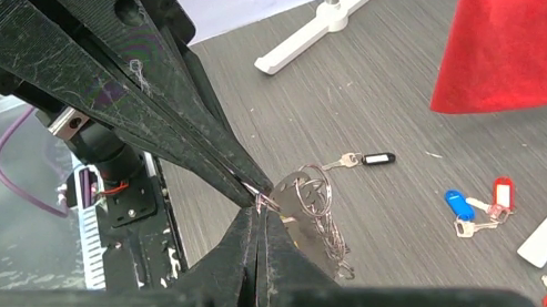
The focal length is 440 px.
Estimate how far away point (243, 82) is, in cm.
76.1
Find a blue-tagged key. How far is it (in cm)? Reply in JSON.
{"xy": [456, 202], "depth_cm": 56.0}
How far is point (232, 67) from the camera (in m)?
0.79
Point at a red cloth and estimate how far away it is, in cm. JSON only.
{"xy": [538, 36], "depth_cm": 41.7}
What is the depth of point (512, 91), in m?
0.47
